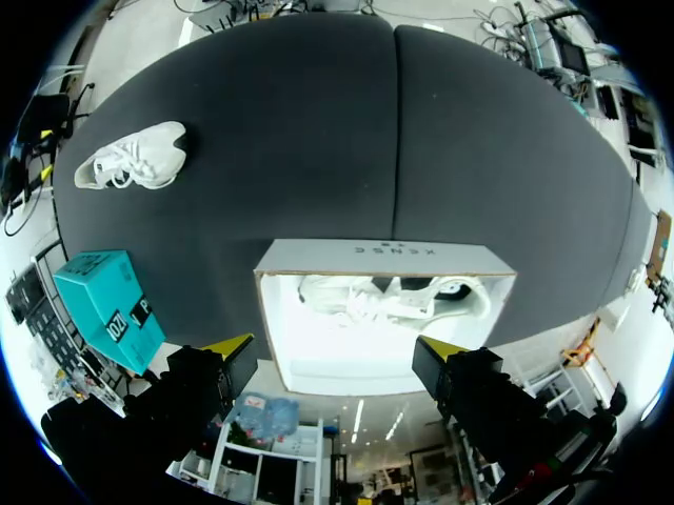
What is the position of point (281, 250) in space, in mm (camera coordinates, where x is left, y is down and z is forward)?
(79, -11, 310)

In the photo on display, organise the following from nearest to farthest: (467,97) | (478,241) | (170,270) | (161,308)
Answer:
(467,97), (478,241), (170,270), (161,308)

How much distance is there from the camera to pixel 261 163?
294 millimetres

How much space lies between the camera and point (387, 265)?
0.273 m

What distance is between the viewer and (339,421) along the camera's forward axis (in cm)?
215.7

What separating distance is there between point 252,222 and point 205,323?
0.290 m

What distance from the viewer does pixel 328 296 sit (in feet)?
0.989

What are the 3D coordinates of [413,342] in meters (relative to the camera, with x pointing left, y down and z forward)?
(-0.165, 0.183, 0.440)

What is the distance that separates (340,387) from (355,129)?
18.25 inches

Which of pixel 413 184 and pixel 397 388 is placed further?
pixel 397 388

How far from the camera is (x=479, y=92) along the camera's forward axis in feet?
0.746

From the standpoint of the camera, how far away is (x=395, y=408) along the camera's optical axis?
6.864ft

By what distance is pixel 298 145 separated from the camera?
0.283 metres

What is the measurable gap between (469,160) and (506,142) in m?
0.095

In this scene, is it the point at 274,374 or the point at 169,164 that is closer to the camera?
the point at 169,164

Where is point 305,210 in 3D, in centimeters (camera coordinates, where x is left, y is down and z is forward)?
(4.7, -7.1, 32.6)

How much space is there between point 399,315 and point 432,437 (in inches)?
167.33

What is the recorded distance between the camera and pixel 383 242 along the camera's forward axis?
1.113 feet

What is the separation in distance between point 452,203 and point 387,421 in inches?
117.05

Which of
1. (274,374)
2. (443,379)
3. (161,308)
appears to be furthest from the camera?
(274,374)

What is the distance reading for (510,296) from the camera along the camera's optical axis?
400 mm

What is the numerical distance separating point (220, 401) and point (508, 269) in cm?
37.0

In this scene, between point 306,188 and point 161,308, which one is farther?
point 161,308
